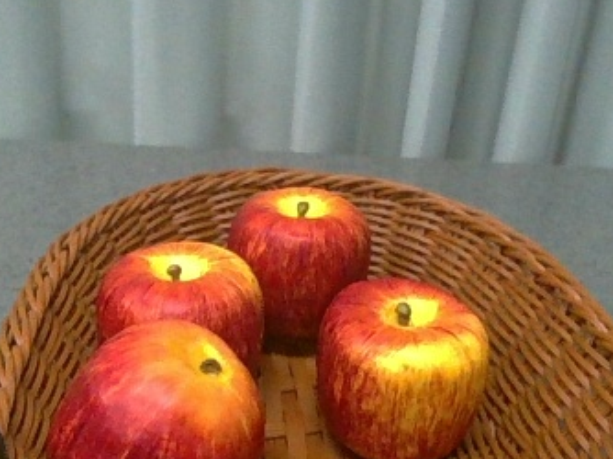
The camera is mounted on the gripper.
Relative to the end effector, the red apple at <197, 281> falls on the left.
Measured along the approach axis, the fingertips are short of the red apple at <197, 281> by 17.9 cm.
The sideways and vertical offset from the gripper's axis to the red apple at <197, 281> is 2.4 cm left and 7.8 cm down.
